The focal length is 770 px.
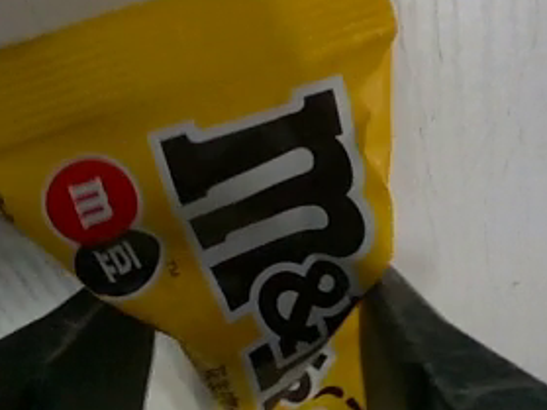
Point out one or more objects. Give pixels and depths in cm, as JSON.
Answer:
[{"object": "yellow packet", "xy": [240, 244], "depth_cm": 11.0}]

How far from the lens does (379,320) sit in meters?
0.112

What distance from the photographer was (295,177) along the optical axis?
0.350 ft

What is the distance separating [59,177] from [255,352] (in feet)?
0.142

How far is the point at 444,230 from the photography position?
178mm

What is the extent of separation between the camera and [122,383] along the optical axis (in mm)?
121

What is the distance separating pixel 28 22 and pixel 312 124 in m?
0.049

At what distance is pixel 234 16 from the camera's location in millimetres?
96

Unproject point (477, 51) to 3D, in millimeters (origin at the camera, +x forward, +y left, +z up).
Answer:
(151, -40, 30)

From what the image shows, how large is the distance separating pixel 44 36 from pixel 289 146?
0.113 ft

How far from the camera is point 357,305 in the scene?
125 millimetres

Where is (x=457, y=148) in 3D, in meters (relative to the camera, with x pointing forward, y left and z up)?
(0.165, -0.040, 0.012)

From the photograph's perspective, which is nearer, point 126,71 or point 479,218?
point 126,71

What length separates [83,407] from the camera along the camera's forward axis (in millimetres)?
99

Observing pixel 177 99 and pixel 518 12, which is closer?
pixel 177 99

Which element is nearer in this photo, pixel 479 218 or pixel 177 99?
pixel 177 99

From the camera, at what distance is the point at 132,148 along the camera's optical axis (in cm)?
9.9
